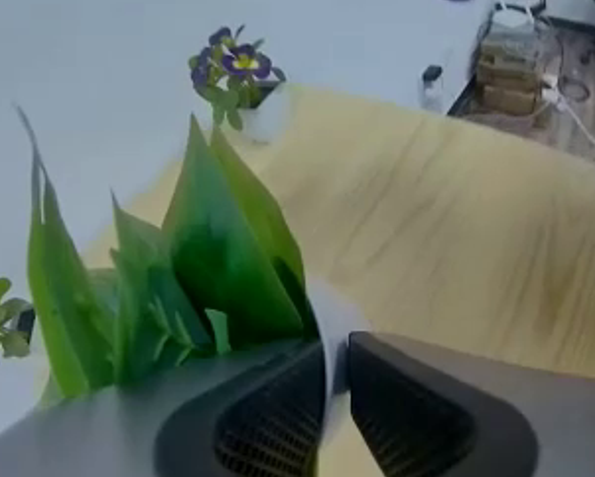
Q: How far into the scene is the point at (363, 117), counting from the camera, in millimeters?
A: 381mm.
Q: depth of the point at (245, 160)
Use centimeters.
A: 41.0cm.
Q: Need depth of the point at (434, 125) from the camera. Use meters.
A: 0.334m.
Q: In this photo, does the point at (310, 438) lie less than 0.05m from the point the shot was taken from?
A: No.
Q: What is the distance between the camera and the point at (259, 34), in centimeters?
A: 45.5cm.
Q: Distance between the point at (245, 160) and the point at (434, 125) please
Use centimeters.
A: 26.3cm.
